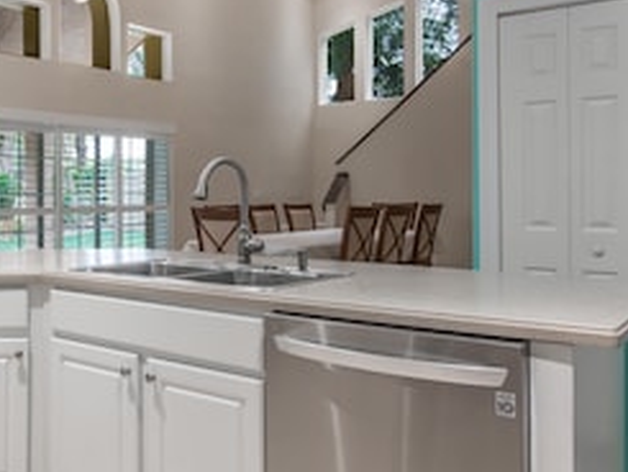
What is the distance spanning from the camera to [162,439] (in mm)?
2119

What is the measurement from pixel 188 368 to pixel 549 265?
2.40 m

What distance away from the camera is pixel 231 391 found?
1982 millimetres

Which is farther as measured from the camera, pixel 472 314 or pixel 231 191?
pixel 231 191

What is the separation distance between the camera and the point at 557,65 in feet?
12.8

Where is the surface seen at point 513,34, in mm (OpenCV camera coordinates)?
(944, -1010, 3981)

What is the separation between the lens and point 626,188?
148 inches

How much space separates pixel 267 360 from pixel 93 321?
66 cm

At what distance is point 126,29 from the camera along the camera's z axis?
7.35 metres

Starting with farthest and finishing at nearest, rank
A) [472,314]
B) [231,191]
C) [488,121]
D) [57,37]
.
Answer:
[231,191] → [57,37] → [488,121] → [472,314]

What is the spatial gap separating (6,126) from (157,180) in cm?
214

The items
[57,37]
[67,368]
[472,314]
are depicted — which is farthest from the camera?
[57,37]

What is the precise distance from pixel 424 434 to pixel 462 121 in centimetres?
534

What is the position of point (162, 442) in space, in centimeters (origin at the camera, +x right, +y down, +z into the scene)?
(-45, 60, 212)

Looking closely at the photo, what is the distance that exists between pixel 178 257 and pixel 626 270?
2107 mm

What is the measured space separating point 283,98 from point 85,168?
11.8ft

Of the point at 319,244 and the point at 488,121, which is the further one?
the point at 319,244

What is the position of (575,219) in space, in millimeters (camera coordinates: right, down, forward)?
(1181, -87, 3888)

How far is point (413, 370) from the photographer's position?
167 cm

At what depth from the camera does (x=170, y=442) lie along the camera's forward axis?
2.11 meters

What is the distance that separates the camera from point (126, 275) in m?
2.29

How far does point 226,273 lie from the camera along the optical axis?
8.12ft

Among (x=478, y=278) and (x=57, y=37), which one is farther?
(x=57, y=37)
